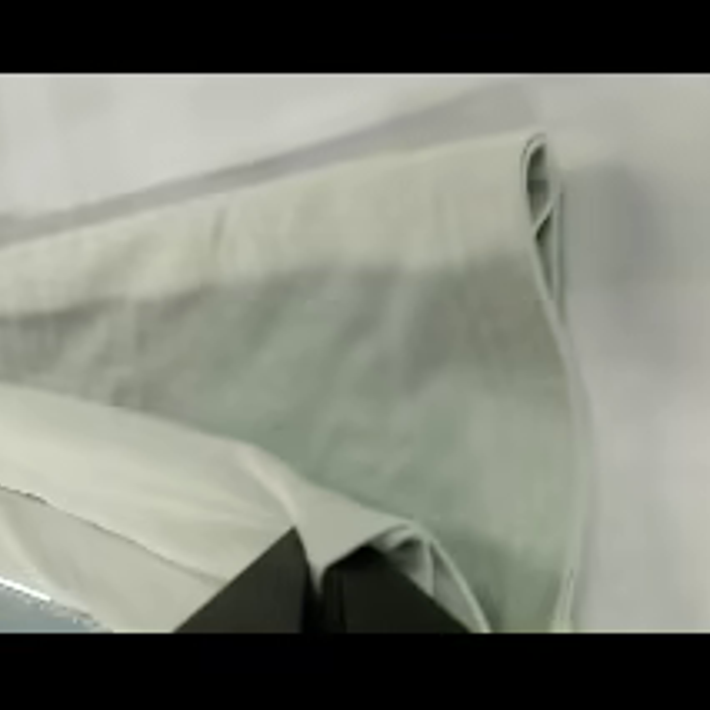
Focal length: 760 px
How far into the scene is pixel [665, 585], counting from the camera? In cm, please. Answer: Pixel [665, 585] sits about 18.9 centimetres away.
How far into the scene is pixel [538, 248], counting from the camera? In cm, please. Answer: Pixel [538, 248] sits about 19.5 centimetres away.
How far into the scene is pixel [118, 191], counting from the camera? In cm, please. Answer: Pixel [118, 191] sits about 29.1 centimetres away.
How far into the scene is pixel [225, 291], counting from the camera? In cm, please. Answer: Pixel [225, 291] sits about 24.5 centimetres away.
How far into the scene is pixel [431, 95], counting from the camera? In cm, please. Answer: Pixel [431, 95] sits about 20.6 centimetres away.
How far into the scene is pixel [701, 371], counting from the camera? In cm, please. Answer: Pixel [701, 371] sits about 17.7 centimetres away.
